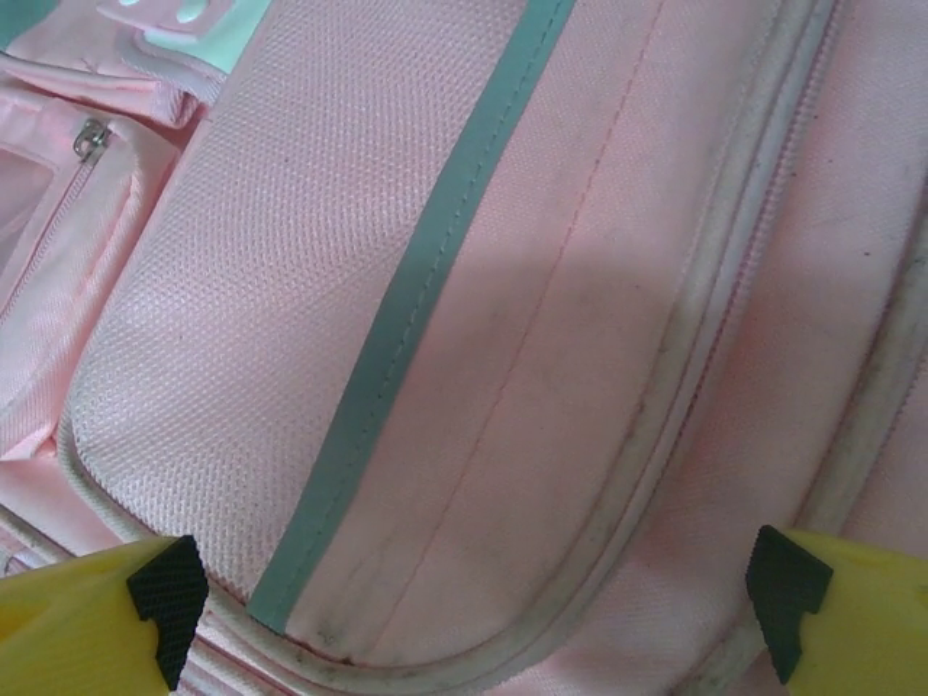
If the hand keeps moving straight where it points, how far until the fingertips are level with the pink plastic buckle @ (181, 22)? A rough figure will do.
16cm along the approach axis.
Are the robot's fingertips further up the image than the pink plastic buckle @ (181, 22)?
No.
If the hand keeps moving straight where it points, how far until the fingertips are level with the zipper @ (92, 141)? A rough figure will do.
12cm along the approach axis.
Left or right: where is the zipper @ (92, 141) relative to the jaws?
The answer is left.
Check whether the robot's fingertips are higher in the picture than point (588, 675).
Yes.
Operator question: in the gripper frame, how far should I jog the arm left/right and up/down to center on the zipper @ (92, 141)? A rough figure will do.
It's 12cm left and 5cm up.
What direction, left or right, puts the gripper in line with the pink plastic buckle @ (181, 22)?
Hmm, left.
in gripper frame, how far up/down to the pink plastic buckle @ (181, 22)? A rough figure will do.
Go 9cm up.
